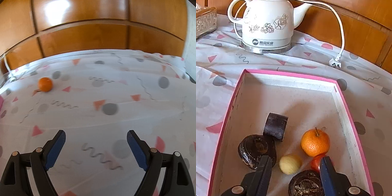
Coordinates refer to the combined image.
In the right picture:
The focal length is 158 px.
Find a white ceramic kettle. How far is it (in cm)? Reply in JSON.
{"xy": [268, 20], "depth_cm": 32.0}
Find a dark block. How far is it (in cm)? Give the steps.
Pixel: (276, 125)
Opposite edges: (272, 136), (278, 114)
Apparent size = sqrt((278 - 272)^2 + (136 - 114)^2) = 23 px
Real size: about 2.9 cm
Depth = focal length * real size / apparent size = 158 * 2.9 / 23 = 19.9 cm
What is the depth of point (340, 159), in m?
0.216
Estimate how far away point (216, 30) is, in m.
0.455
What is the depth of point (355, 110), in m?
0.300
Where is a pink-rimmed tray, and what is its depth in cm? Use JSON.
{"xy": [357, 142], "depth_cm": 21.1}
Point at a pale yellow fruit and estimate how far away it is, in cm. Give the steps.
Pixel: (289, 164)
Opposite edges: (279, 167), (302, 161)
Apparent size = sqrt((302 - 279)^2 + (167 - 161)^2) = 24 px
Real size: about 2.8 cm
Depth = focal length * real size / apparent size = 158 * 2.8 / 24 = 18.4 cm
